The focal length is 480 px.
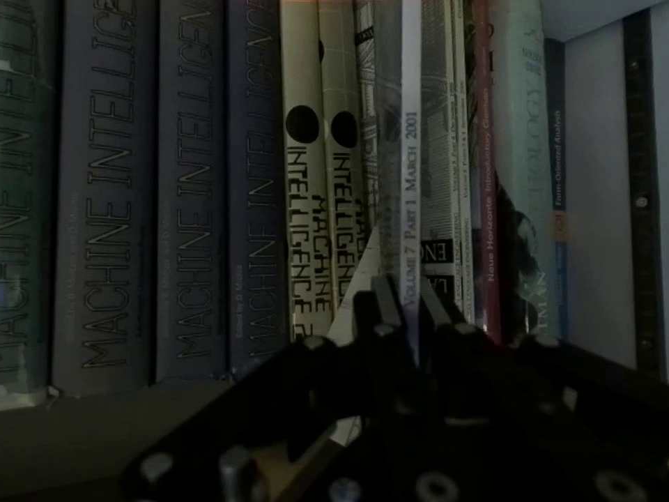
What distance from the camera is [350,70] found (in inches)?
12.17

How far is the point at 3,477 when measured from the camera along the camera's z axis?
0.321 meters

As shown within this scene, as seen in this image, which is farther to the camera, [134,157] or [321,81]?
[321,81]

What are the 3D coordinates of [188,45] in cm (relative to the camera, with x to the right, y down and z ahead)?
(-7.6, -10.7, 24.5)

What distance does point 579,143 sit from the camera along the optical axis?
1.252 ft

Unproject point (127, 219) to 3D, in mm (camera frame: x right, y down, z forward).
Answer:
(-97, -15, 218)

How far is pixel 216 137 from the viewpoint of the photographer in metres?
0.254

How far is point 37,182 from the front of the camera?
0.199 metres

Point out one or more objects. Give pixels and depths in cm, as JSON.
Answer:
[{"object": "grey books", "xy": [106, 209], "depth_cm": 21.2}, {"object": "teal book", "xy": [525, 175], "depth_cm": 30.6}, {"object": "thin white book", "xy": [411, 175], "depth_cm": 14.5}, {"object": "red book", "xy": [488, 209], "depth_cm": 29.9}]

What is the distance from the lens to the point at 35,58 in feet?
0.657

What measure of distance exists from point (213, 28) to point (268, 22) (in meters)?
0.037

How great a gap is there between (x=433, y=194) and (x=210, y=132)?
0.132m

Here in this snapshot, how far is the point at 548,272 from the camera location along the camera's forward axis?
1.036 feet

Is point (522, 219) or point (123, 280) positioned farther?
point (522, 219)

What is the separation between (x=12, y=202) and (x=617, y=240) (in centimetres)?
37.7

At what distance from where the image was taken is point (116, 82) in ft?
0.717

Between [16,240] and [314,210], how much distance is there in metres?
0.155

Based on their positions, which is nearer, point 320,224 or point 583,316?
point 320,224
